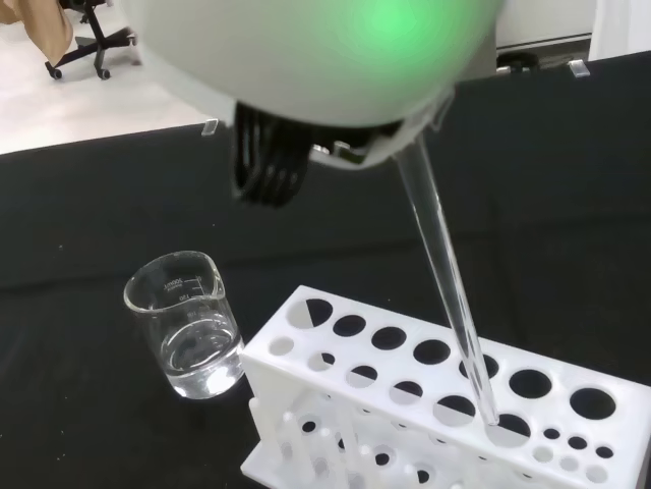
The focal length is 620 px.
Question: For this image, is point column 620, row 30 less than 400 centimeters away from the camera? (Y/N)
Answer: Y.

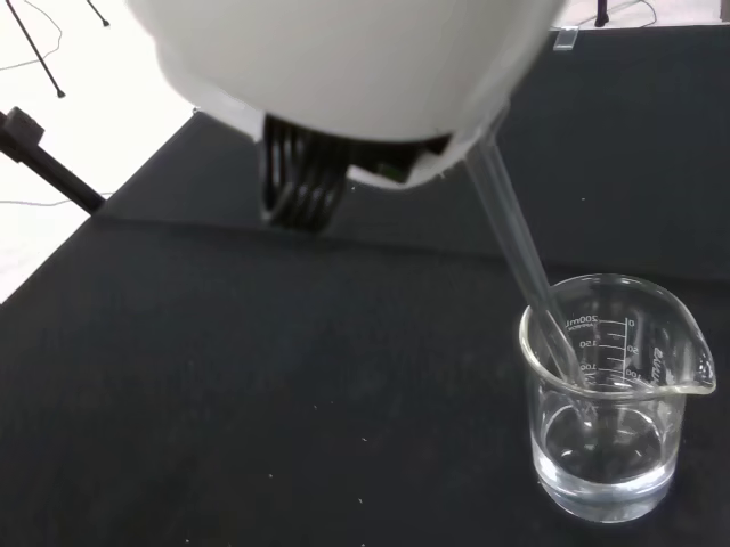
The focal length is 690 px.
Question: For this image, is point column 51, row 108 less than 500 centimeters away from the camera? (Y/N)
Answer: Y.

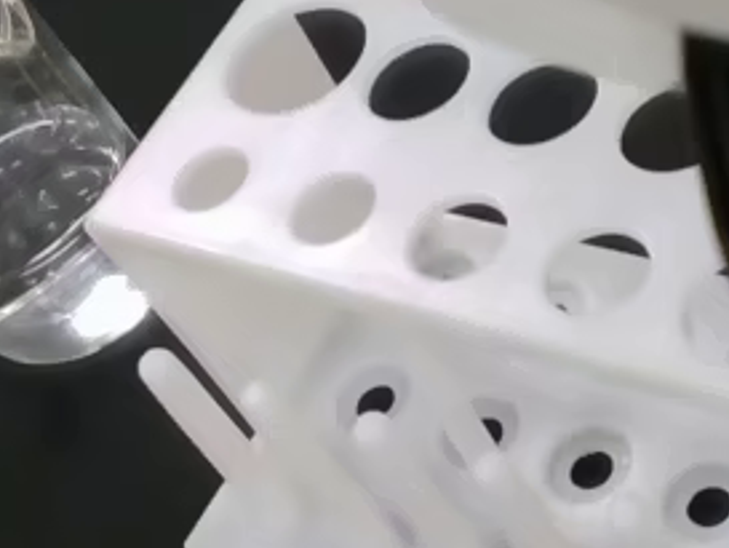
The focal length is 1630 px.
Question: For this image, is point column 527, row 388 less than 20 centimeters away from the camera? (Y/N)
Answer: N.

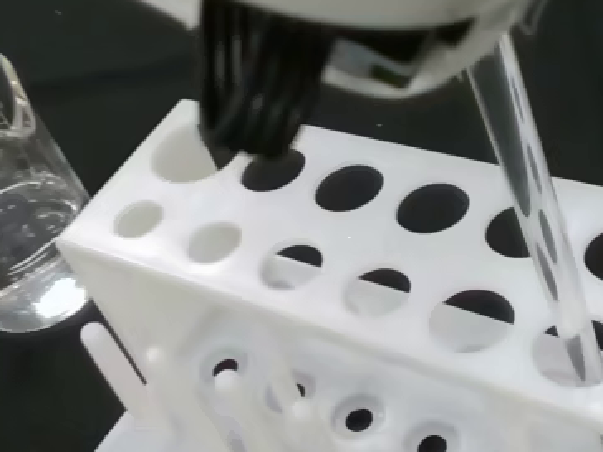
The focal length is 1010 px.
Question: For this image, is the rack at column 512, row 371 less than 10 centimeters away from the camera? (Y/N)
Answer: N.

